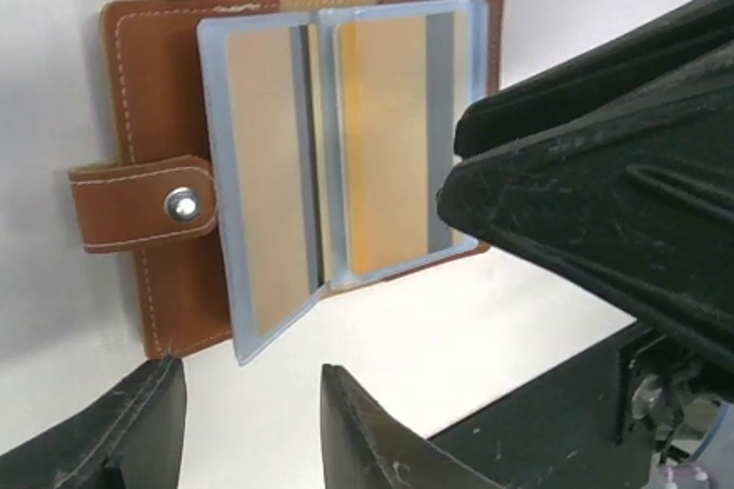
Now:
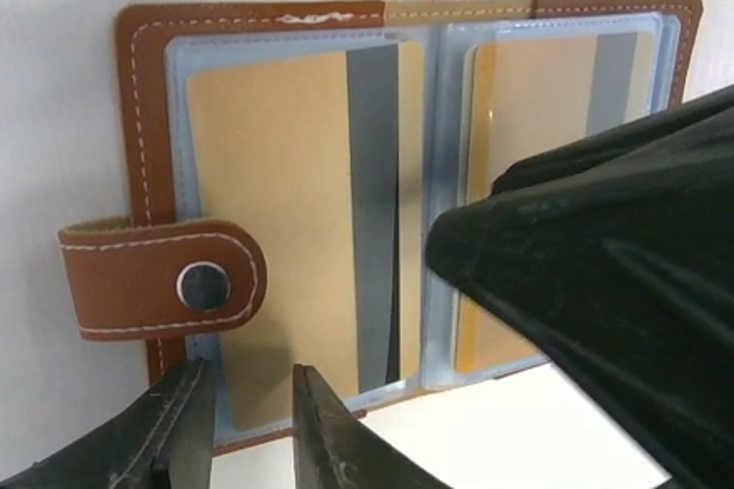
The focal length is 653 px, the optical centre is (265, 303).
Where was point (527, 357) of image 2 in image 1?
[412, 260]
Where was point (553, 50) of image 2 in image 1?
[397, 28]
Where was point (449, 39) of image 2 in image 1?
[322, 20]
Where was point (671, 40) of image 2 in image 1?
[482, 17]
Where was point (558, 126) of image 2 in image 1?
[407, 82]
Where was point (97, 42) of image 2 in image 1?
[85, 27]
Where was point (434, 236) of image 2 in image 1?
moved
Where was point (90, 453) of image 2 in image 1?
on the gripper
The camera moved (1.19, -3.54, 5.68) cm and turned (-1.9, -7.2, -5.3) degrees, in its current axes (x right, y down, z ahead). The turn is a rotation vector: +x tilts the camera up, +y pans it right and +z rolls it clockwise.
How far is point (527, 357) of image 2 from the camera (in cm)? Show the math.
In image 1: (412, 260)
Lens distortion: small
With the camera's turn undone = (412, 260) rotated by (1.9, 7.2, 5.3) degrees = (506, 254)
Parallax in y = 254 − 357 = -103 px
Pixels from centre = 254 − 303 = -49 px
Depth = (focal length × move down − pixels from centre × move ahead) ÷ parallax = (653 × (-3.54) − (-49) × 5.68) ÷ (-103) = (-2311.62 − (-278.32)) ÷ (-103) = -2033.3 ÷ (-103) = 19.7 cm
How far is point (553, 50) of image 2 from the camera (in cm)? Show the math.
In image 1: (397, 28)
Lens distortion: small
With the camera's turn undone = (397, 28) rotated by (1.9, 7.2, 5.3) degrees = (515, 9)
Parallax in y = 9 − 50 = -41 px
Pixels from centre = 9 − 303 = -294 px
Depth = (focal length × move down − pixels from centre × move ahead) ÷ parallax = (653 × (-3.54) − (-294) × 5.68) ÷ (-41) = (-2311.62 − (-1669.92)) ÷ (-41) = -641.7 ÷ (-41) = 15.7 cm
